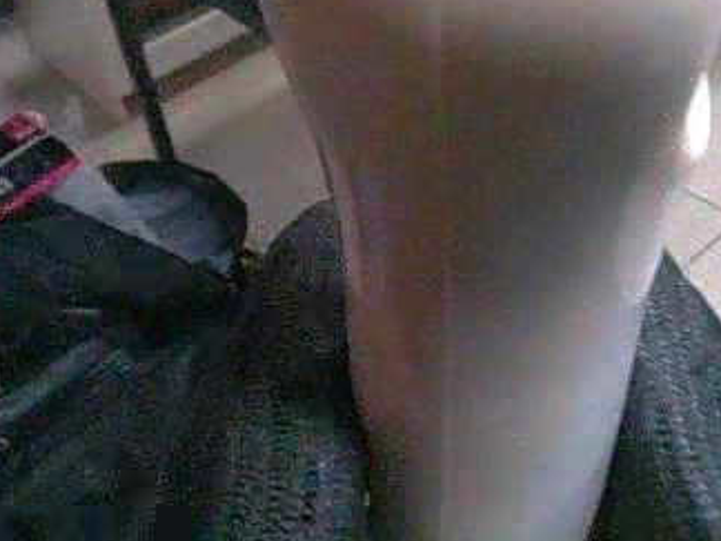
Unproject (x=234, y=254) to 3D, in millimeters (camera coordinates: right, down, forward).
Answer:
(-134, -17, 978)

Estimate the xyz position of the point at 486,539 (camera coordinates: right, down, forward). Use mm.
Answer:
(9, 19, 67)

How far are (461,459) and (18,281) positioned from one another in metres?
0.836

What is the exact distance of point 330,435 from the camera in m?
0.064

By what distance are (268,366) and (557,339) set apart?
2.2 centimetres

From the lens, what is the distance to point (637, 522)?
6.2 cm

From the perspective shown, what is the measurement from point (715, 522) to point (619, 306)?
14 millimetres

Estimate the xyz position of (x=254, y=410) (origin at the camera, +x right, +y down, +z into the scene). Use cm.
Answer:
(-0.7, 1.0, 6.4)

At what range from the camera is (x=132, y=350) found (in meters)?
0.821

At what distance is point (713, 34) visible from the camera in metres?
0.061

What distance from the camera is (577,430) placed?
6.1cm

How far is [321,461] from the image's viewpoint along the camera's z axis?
62 millimetres

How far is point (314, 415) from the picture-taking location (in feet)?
0.211

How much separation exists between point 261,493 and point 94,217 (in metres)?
0.852

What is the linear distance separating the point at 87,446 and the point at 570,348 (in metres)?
0.776

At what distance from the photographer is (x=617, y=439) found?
2.57 inches

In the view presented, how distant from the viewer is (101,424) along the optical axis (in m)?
0.790
